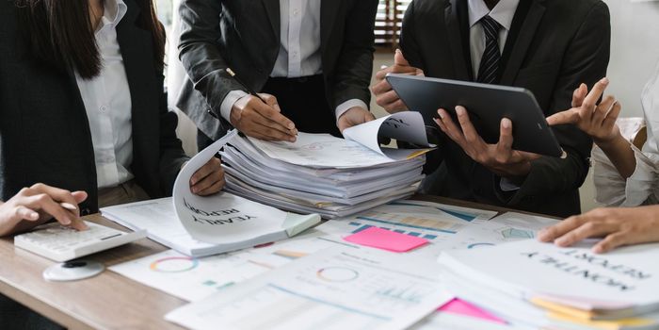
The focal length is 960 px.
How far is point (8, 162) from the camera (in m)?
1.424
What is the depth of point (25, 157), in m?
1.438
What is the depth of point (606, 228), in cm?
110.3
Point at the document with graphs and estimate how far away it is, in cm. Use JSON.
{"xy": [352, 143], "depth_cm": 146.3}
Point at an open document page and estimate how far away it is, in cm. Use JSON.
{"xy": [209, 216], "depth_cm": 126.4}
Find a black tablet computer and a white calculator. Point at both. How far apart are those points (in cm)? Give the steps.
Black tablet computer: at (481, 109), depth ~ 129.6 cm
White calculator: at (73, 240), depth ~ 115.1 cm
Gap across the image ~ 53.5 cm
Depth gap = 129.6 - 115.1 = 14.5 cm
Distance = sqrt(gap across the image**2 + depth gap**2) = sqrt(53.5**2 + 14.5**2) = 55.4 cm
